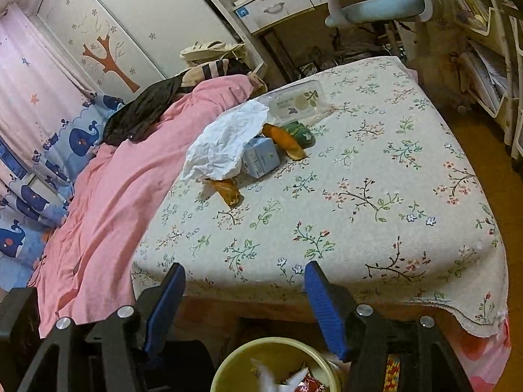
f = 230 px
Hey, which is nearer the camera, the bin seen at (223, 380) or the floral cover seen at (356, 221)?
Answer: Comparing how far the bin seen at (223, 380) and the floral cover seen at (356, 221) are from the camera, the nearer is the floral cover.
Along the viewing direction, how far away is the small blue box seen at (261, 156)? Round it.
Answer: In camera coordinates, the small blue box seen at (261, 156) has a depth of 29 cm.
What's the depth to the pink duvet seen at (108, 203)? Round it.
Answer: Relative to the camera, the pink duvet seen at (108, 203) sits at a depth of 48 cm.
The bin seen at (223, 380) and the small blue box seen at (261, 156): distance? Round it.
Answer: Measured point to point, the bin seen at (223, 380) and the small blue box seen at (261, 156) are 38 cm apart.
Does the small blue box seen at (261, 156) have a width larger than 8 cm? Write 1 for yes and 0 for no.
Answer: 0
